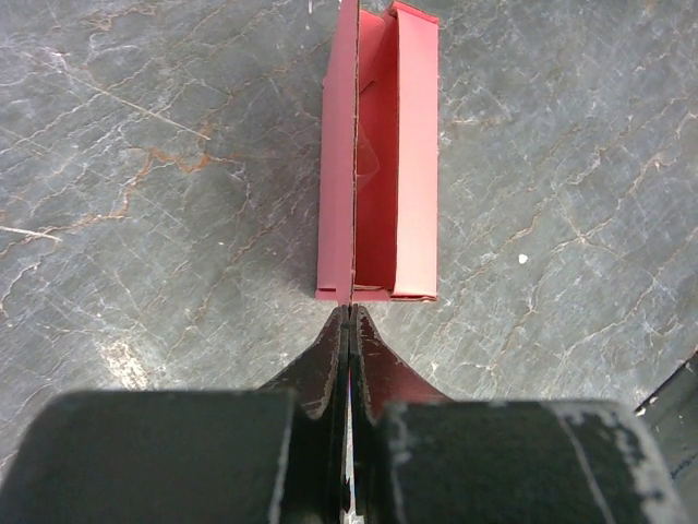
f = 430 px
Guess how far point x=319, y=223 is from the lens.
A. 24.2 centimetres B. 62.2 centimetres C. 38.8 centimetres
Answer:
A
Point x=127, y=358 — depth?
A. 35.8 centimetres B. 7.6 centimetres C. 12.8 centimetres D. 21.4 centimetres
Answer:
D
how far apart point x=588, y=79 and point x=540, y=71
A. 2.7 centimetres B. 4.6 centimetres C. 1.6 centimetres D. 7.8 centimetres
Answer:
B
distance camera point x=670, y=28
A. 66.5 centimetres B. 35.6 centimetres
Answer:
B
